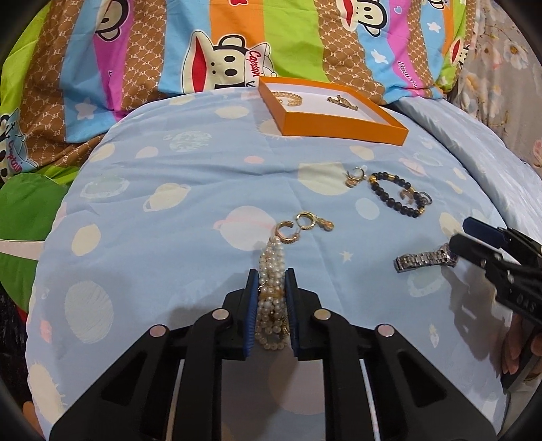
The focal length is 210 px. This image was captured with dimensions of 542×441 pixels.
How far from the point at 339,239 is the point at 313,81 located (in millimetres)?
367

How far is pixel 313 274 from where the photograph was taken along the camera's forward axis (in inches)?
5.26

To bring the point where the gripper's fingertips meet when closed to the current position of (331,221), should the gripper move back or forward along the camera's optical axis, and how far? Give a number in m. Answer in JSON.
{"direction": "forward", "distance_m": 0.032}

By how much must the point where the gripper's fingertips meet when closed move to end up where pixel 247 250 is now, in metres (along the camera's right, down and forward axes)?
(-0.016, -0.014, 0.010)

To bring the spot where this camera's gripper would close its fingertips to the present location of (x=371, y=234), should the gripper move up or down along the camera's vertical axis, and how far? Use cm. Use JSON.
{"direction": "up", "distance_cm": 2.3}

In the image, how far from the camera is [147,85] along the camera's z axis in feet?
1.087

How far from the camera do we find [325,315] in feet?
0.249

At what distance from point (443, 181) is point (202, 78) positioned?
1.637 feet

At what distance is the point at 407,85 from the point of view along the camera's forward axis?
427 mm

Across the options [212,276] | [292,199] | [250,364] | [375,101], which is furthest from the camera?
[375,101]

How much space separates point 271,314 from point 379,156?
0.764 feet

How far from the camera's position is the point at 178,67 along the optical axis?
13.34 inches

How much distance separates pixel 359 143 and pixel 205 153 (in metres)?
0.196

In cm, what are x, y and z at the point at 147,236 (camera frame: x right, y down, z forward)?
(-9.4, 1.2, 13.9)

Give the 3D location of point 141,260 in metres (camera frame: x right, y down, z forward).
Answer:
(-0.093, 0.029, 0.126)

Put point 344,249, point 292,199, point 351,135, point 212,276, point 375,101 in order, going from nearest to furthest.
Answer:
1. point 212,276
2. point 344,249
3. point 292,199
4. point 351,135
5. point 375,101

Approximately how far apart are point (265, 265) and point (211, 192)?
8.3 centimetres

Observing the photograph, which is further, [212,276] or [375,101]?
[375,101]

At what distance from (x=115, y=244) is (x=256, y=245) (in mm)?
114

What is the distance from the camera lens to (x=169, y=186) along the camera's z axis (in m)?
0.173

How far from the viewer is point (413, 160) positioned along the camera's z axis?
0.812 feet

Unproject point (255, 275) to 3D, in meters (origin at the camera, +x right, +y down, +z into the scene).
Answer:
(-0.009, 0.031, 0.114)

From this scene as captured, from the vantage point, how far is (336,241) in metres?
0.151

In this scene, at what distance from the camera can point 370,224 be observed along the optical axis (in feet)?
0.538

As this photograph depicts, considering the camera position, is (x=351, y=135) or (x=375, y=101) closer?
(x=351, y=135)

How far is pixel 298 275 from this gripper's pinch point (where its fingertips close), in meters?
0.018

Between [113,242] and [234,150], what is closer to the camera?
[113,242]
